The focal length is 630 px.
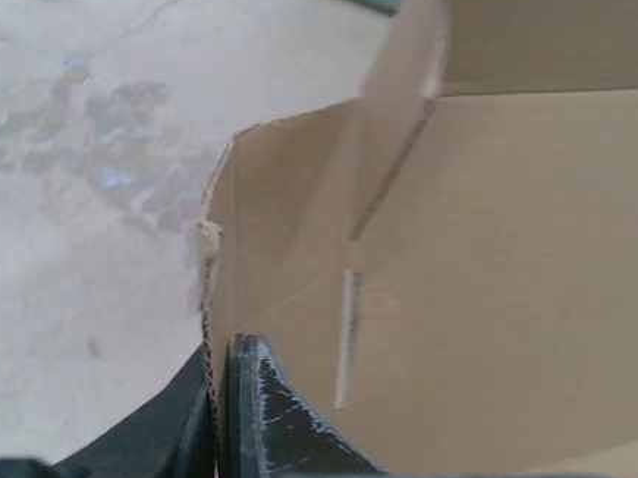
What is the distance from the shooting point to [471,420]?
0.949 feet

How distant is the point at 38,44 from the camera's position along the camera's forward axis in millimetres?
405

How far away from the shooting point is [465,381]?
0.281 m

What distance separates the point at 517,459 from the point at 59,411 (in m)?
0.218

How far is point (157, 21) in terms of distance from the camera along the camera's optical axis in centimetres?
45.2

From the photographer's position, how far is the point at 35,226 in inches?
12.90

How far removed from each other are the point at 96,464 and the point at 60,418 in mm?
225

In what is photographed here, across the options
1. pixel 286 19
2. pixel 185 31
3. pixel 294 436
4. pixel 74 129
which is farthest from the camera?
pixel 286 19

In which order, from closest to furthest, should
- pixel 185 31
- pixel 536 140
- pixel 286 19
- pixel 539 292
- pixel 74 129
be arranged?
1. pixel 536 140
2. pixel 539 292
3. pixel 74 129
4. pixel 185 31
5. pixel 286 19

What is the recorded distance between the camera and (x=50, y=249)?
0.322m

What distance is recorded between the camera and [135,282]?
32.6 centimetres

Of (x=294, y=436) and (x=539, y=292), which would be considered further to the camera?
(x=539, y=292)

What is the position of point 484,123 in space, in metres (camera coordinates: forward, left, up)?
(0.228, -0.058, 0.041)

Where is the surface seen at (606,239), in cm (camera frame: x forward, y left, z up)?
(27.7, -12.1, 0.0)

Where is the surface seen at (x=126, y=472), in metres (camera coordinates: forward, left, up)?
(0.074, 0.023, -0.028)

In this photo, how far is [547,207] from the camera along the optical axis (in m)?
0.258

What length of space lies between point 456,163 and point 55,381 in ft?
0.667

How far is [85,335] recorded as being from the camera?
11.88 inches

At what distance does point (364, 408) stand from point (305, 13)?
0.353m

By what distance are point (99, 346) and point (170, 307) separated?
0.042m

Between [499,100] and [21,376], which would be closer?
[499,100]

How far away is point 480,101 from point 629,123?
0.070 m

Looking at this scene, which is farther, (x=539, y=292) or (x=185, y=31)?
(x=185, y=31)
